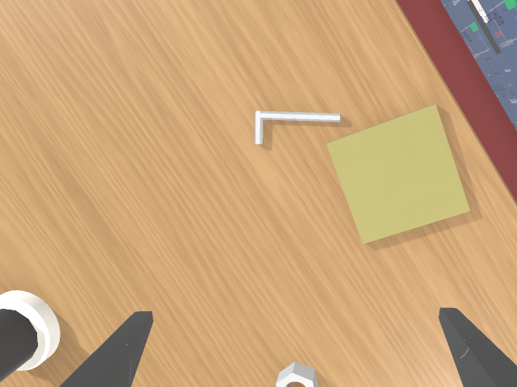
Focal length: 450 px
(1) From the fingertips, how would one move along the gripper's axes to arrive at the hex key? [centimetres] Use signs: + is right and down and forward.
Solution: [-0.5, -0.7, +28.6]
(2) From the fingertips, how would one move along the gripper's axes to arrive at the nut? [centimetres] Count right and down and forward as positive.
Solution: [+0.1, +24.5, +22.8]
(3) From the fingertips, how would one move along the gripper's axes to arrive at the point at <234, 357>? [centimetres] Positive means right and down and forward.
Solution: [-6.6, +24.9, +26.0]
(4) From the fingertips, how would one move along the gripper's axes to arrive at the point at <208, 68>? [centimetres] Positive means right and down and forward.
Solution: [-8.2, -4.8, +31.2]
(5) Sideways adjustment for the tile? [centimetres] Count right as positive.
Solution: +9.4
